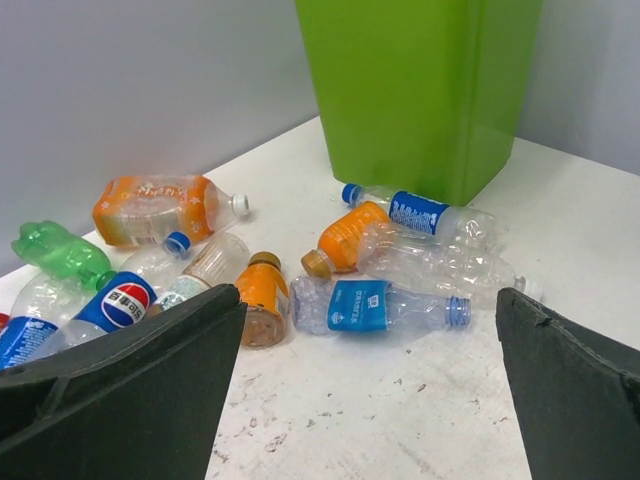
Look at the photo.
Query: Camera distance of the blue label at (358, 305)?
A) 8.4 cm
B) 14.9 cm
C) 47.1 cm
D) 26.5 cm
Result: C
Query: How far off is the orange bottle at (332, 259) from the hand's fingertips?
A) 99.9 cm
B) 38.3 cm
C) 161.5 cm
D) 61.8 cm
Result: B
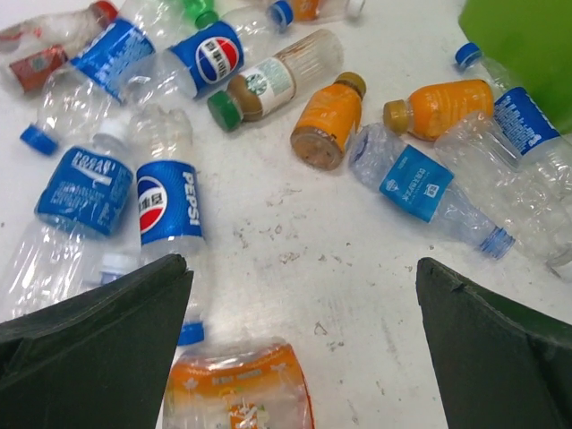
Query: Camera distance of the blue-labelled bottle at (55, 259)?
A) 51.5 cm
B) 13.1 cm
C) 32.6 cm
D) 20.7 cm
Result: C
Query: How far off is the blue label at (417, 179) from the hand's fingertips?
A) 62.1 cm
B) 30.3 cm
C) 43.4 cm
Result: B
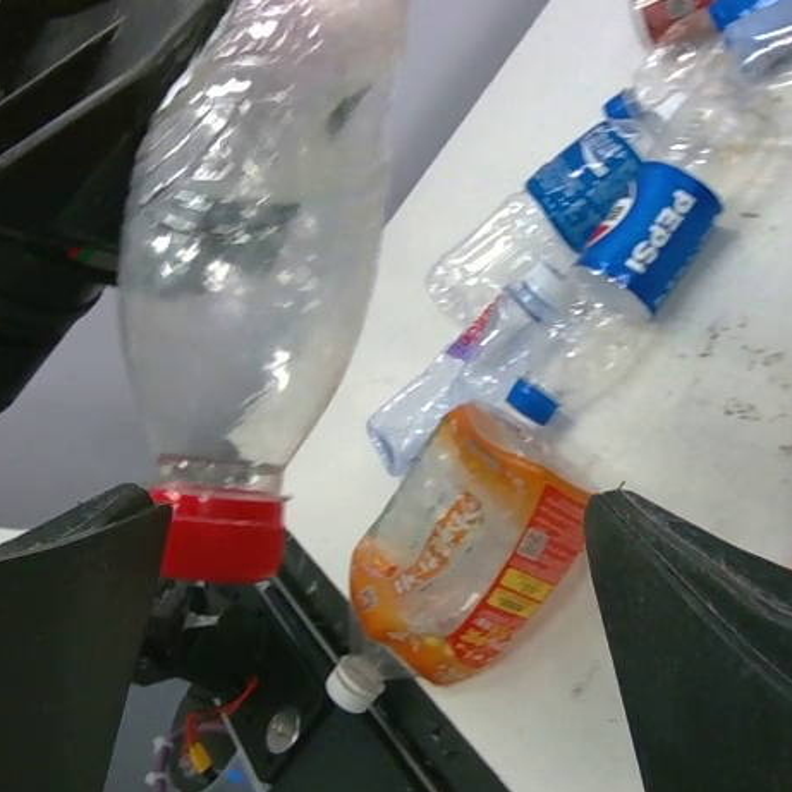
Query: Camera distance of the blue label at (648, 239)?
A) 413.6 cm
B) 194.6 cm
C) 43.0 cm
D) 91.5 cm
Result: C
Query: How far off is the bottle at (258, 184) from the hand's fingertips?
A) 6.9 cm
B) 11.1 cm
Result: A
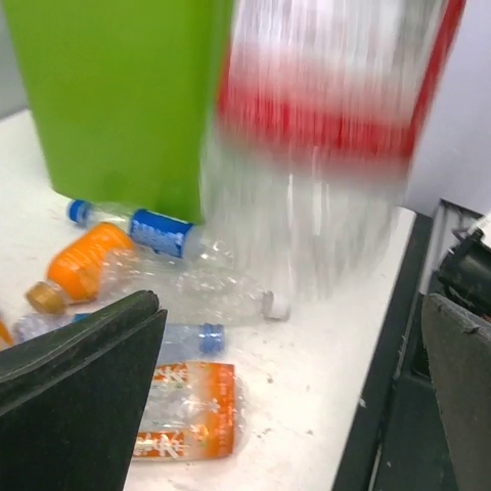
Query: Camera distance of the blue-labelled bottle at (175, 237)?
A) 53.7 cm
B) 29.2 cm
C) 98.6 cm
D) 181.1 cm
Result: A
